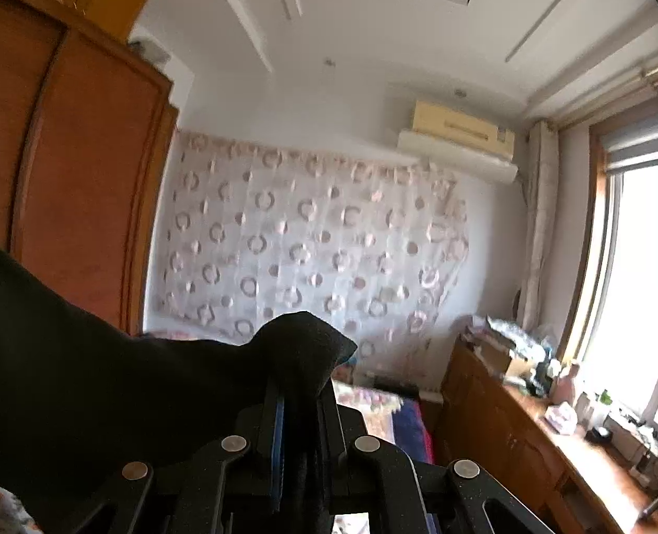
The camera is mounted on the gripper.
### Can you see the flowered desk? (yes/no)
no

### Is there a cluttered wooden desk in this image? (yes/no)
yes

